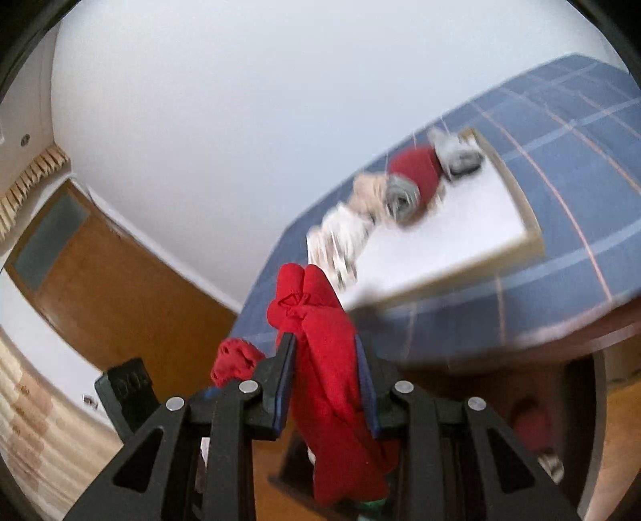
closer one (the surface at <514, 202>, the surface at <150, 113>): The surface at <514, 202>.
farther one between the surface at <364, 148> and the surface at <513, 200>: The surface at <364, 148>.
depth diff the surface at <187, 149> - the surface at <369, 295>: 40 centimetres.
